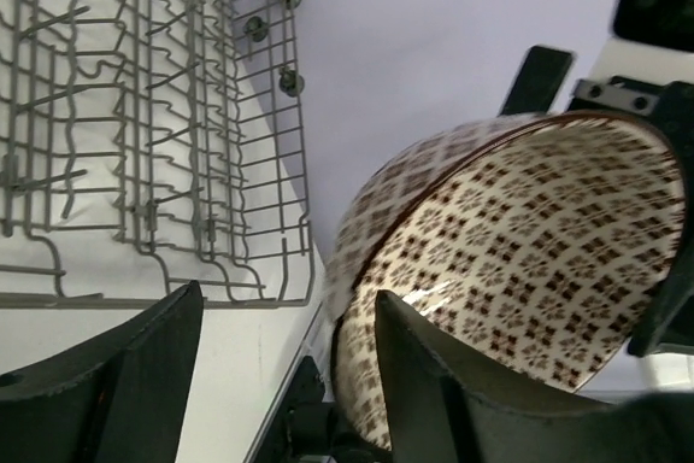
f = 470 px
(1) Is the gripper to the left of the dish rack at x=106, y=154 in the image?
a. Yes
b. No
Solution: b
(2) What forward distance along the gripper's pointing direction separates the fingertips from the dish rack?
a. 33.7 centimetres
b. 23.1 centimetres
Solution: b
